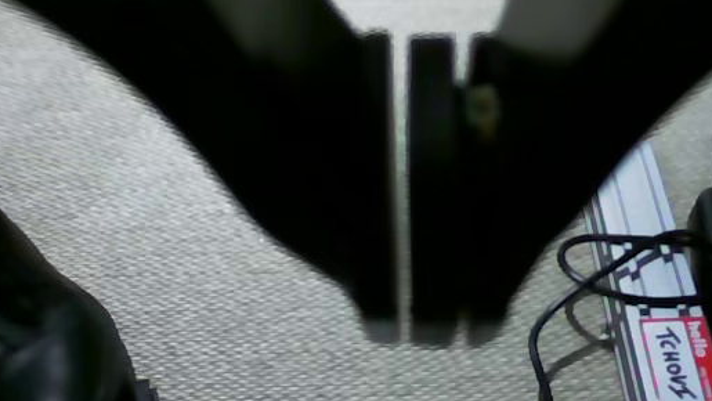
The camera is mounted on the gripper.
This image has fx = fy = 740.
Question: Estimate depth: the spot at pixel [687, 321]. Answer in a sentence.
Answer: In camera coordinates, the spot at pixel [687, 321] has a depth of 0.597 meters.

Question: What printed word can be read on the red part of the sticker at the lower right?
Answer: The red part of the sticker has the word "hello" printed on it.

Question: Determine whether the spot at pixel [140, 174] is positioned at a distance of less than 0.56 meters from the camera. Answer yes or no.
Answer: No

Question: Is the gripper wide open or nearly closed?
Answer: The gripper is nearly closed, with only narrow gaps between its dark fingers.

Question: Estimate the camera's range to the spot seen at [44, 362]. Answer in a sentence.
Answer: In camera coordinates, the spot seen at [44, 362] has a depth of 0.556 meters.

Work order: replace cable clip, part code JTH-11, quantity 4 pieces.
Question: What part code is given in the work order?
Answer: The part code in the work order is JTH-11.

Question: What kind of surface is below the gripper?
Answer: A light grey-beige, woven-looking surface

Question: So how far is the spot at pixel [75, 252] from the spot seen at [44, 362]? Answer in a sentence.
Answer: The estimated distance from the spot seen at [44, 362] to the spot at pixel [75, 252] is 0.175 meters.

